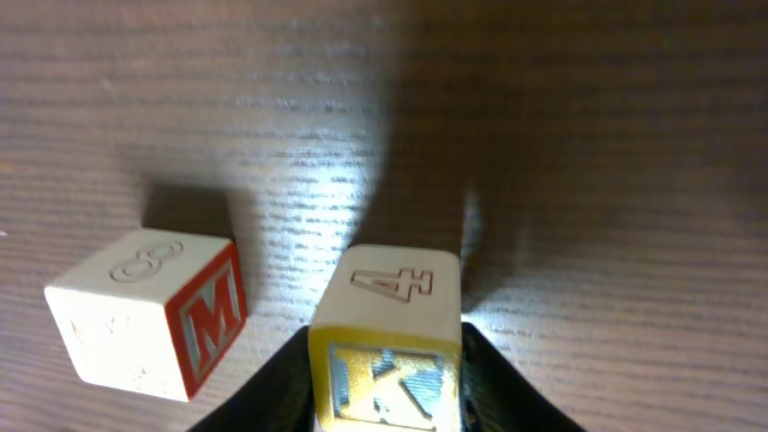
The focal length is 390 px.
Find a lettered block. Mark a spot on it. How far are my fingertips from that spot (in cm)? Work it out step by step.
Where the fingertips would meet: at (379, 357), depth ≈ 9.5 cm
Lettered block: at (148, 301), depth ≈ 8.2 cm
Forward = object depth - fingertip depth = 8.2 - 9.5 = -1.3 cm
Right of the fingertips ≈ -4.9 cm
Down from the fingertips ≈ -1.6 cm
Straight-line distance = √(forward² + right² + down²) = √((-1.3)² + (-4.9)² + (-1.6)²) = 5.3 cm
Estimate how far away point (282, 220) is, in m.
0.102
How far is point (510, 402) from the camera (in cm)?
6.1
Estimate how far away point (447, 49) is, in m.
0.078
